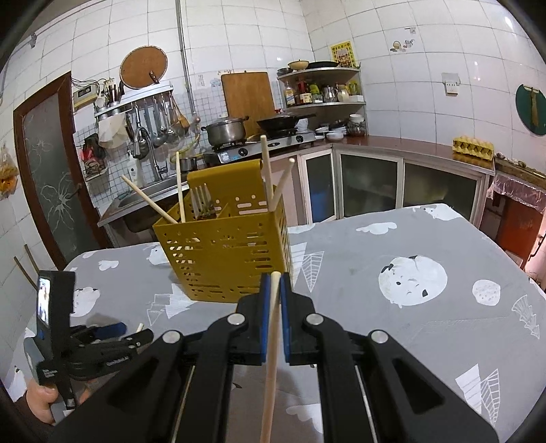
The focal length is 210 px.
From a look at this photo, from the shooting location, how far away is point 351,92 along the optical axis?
1500mm

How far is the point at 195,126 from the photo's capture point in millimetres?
1324

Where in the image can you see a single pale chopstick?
(271,348)

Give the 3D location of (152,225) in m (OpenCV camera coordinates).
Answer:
(-0.645, 0.006, 0.984)

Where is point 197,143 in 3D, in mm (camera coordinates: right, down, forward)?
(-568, -595, 1406)

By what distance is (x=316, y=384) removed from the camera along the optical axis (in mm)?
151

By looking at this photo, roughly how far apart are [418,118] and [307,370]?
5.754ft

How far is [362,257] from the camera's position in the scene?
0.295 m

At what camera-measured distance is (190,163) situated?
4.276ft

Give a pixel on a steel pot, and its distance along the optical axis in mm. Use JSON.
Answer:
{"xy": [225, 131], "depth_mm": 1150}

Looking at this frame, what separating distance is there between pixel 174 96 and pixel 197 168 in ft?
1.965

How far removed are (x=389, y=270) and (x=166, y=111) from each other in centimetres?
155.2

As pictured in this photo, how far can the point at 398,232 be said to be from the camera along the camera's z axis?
1.078ft

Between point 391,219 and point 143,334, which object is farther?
point 391,219

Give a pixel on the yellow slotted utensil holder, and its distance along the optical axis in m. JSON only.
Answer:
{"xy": [224, 252], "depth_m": 0.224}

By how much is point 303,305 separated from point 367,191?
4.634ft

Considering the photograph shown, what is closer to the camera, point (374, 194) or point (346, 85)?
point (374, 194)

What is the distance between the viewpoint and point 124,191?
122.4cm

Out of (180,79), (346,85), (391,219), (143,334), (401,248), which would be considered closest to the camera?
(143,334)

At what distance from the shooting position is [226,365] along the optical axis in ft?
0.180
